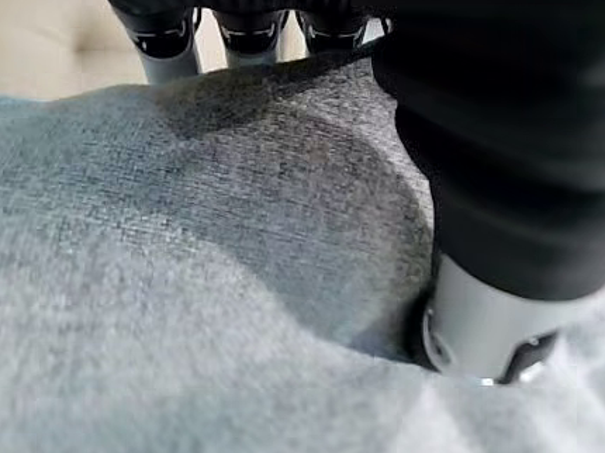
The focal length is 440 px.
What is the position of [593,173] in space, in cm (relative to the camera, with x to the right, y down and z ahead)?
(3.6, -0.7, 5.3)

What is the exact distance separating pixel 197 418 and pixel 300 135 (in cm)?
6.5

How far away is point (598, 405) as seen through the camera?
12.7 cm

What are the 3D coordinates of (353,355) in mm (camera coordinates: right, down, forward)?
(12, 29, 102)

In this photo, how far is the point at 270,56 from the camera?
144mm

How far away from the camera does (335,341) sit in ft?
0.321

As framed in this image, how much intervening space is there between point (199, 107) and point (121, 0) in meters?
0.027

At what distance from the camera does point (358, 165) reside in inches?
4.13

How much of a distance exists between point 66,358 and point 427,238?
81mm

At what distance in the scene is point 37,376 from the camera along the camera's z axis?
0.089 metres

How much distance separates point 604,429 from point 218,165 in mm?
128

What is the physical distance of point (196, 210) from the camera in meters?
0.100

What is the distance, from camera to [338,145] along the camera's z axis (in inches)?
4.12

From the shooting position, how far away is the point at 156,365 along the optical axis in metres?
0.093

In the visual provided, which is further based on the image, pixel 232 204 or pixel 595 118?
pixel 232 204

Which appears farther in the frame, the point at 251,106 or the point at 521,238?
the point at 251,106

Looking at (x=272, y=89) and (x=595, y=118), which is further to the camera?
(x=272, y=89)

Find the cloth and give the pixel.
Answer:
(208, 314)
